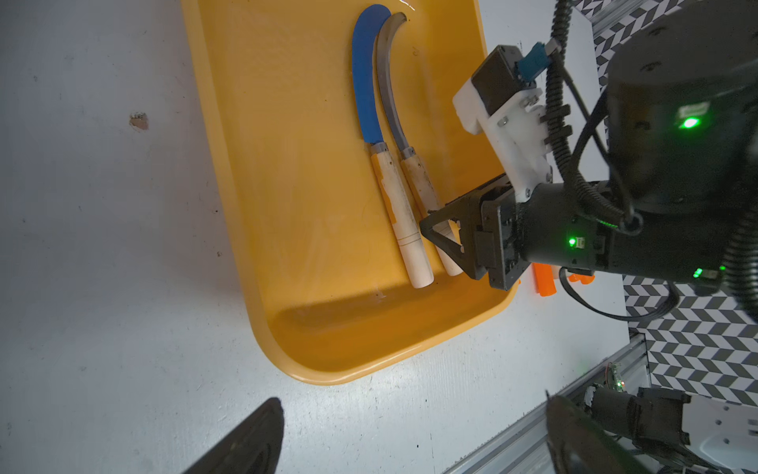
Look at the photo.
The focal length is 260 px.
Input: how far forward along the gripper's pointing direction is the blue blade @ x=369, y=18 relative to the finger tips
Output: 10.8 inches.
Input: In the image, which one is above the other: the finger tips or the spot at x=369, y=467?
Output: The finger tips.
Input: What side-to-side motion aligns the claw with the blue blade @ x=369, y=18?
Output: 1.0 inches to the left.
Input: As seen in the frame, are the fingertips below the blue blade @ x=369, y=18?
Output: Yes.
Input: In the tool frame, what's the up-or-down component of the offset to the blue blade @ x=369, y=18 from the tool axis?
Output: 6.3 inches up.
